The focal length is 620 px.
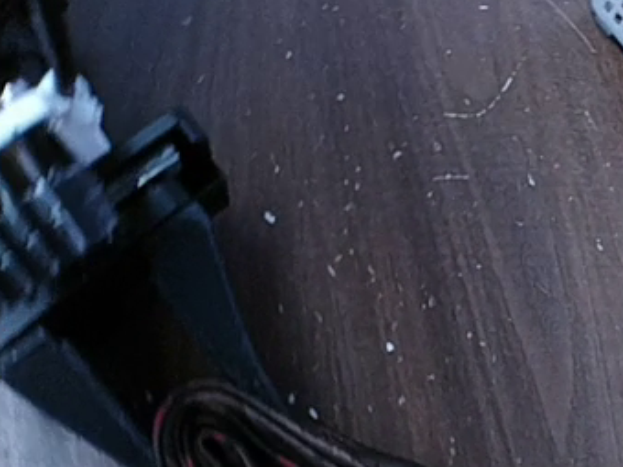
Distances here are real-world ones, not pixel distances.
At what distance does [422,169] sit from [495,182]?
0.038m

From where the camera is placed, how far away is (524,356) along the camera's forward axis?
0.253 meters

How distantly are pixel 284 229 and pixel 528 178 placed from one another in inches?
4.99

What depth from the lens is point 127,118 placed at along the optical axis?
0.270m

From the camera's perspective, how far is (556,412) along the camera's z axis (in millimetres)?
244

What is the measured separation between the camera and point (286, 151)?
0.277 meters

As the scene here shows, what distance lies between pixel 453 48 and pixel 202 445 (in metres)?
0.255

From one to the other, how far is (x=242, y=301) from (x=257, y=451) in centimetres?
9.2

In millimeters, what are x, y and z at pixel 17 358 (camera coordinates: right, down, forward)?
(-79, 32, 151)

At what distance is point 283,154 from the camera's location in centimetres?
27.6

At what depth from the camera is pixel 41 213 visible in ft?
0.285

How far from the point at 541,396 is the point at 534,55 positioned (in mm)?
200

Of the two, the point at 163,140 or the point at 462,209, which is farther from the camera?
the point at 462,209

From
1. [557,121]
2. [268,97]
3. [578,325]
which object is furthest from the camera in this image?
[557,121]

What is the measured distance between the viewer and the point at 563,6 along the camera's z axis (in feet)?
1.204

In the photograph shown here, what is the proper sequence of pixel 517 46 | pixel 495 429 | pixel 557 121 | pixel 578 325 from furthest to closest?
pixel 517 46, pixel 557 121, pixel 578 325, pixel 495 429

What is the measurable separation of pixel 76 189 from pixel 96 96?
20.3 centimetres

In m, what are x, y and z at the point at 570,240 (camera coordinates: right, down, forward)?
(0.126, 0.003, 0.284)

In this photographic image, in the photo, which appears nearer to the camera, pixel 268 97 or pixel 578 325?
pixel 578 325

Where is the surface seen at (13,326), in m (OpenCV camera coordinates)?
(-0.079, 0.024, 0.152)

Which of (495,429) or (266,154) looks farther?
(266,154)

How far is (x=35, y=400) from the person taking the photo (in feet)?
0.501

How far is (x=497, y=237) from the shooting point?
27.7cm
